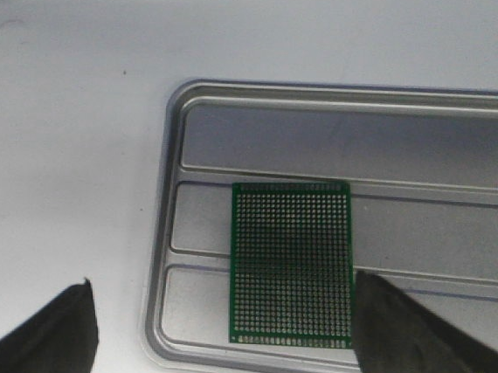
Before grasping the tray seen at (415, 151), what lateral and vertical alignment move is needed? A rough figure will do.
0.10 m to the right, 0.01 m up.

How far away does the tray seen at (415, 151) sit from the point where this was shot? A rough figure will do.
0.22 m.

